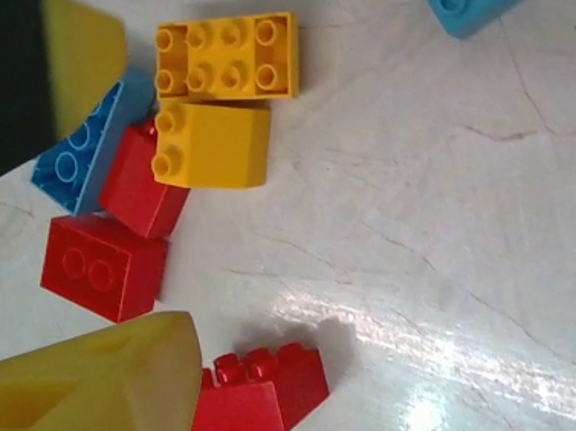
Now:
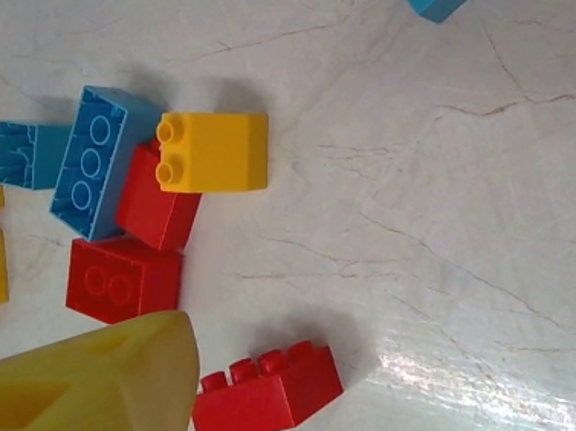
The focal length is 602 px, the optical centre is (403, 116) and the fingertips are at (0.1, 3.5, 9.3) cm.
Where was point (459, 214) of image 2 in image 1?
[465, 235]
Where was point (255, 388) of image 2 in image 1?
[246, 393]
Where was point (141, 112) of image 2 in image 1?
[134, 87]
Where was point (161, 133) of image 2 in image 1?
[160, 123]
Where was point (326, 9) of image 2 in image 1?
[343, 8]
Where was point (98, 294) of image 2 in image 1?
[76, 277]
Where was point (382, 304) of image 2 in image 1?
[377, 314]
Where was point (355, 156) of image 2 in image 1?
[361, 164]
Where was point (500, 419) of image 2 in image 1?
out of view
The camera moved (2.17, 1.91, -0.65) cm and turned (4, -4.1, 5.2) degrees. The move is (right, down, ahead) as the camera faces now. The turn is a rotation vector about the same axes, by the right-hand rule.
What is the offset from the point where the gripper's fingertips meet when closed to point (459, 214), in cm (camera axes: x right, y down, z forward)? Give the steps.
In image 1: (465, 235)
Lens distortion: small
With the camera's turn undone = (465, 235) rotated by (-4, 4.1, -5.2) degrees = (523, 273)
Shift in x = 523 - 459 = 64 px
Pixels from centre = 523 - 403 = 120 px
Depth = (focal length * move right - pixels from centre * move ahead) / shift = (602 * 2.17 - 120 * (-0.65)) / 64 = (1306.34 - (-78)) / 64 = 1384.34 / 64 = 21.6 cm
Right of the camera = (x - centre x) * depth / focal length = (459 - 403) * 21.6 / 602 = 2.0 cm
Down from the camera = (y - centre y) * depth / focal length = (214 - 116) * 21.6 / 602 = 3.5 cm
From the fingertips = (right, down, depth) - fingertips = (2.0, 3.5, 21.6) - (0.1, 3.5, 9.3) = (1.9, 0.0, 12.3) cm
If I closed now, would that point be between the fingertips? no
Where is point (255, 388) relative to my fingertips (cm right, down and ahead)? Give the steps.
In image 1: (246, 393)
Lens distortion: small
With the camera's turn undone = (246, 393) rotated by (-4, 4.1, -5.2) degrees = (314, 453)
Shift in y = 453 - 388 = 65 px
Pixels from centre = 453 - 116 = 337 px
Depth = (focal length * move down - pixels from centre * move ahead) / shift = (602 * 1.91 - 337 * (-0.65)) / 65 = (1149.82 - (-219.05)) / 65 = 1368.87 / 65 = 21.1 cm
Right of the camera = (x - centre x) * depth / focal length = (255 - 403) * 21.1 / 602 = -5.2 cm
Down from the camera = (y - centre y) * depth / focal length = (388 - 116) * 21.1 / 602 = 9.5 cm
From the fingertips = (right, down, depth) - fingertips = (-5.2, 9.5, 21.1) - (0.1, 3.5, 9.3) = (-5.3, 6.0, 11.8) cm
If I closed now, would that point be between the fingertips? no
